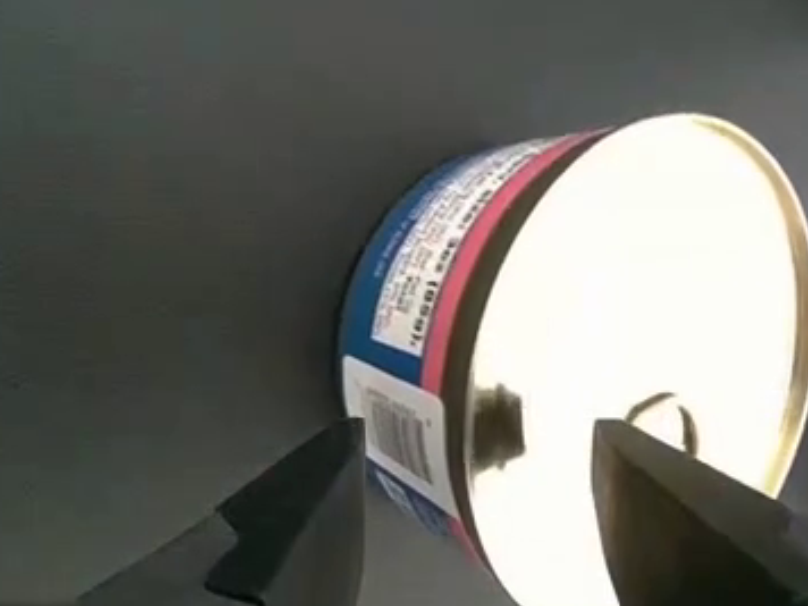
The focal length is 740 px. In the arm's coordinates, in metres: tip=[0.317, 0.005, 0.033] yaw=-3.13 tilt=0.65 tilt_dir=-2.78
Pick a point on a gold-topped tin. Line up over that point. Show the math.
Gold-topped tin: at (618, 373)
Going straight down, the gripper lands at: (476, 463)
Offset right in the picture ~ 0.024 m
Offset up in the picture ~ 0.012 m
Picture right, in the arm's axes = (cos(yaw), sin(yaw)) = (cos(-3.13), sin(-3.13)) = (-1.000, -0.012)
Picture up, in the arm's axes = (-sin(yaw), cos(yaw)) = (0.012, -1.000)
Move = offset right * picture right + offset up * picture up = 0.024 * (-1.000, -0.012) + 0.012 * (0.012, -1.000) = (-0.024, -0.012) m
Goal = tip + move = (0.317, 0.005) + (-0.024, -0.012) = (0.293, -0.007) m
Length of the move = sqrt((-0.024)**2 + (-0.012)**2) = 0.027 m
Lined up to begin with (within 0.02 m)? 0.027 >= 0.02, so no
